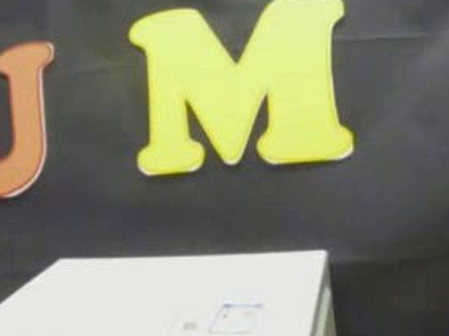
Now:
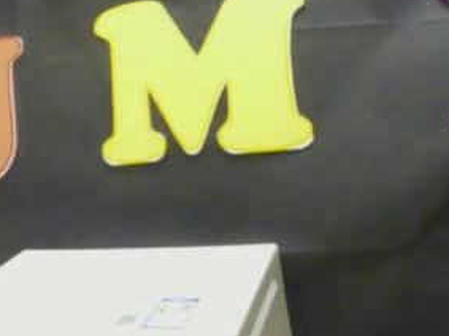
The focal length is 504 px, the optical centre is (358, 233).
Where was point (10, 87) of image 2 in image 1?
[39, 94]
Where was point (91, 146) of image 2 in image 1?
[125, 155]
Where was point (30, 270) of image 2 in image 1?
[74, 277]
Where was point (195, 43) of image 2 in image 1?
[235, 53]
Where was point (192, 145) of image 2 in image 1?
[232, 154]
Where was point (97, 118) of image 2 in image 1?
[132, 126]
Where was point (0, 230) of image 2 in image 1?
[27, 241]
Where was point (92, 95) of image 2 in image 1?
[127, 104]
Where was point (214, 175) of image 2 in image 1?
[254, 185]
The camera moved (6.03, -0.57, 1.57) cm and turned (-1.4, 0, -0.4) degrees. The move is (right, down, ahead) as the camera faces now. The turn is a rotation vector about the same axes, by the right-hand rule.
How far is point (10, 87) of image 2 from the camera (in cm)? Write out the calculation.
Match in image 1: (39, 94)
Lens distortion: too large to triangulate
Estimated depth ~ 68.4 cm
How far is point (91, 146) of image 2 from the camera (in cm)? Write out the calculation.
Match in image 1: (125, 155)
Lens distortion: too large to triangulate
Estimated depth ~ 72.8 cm
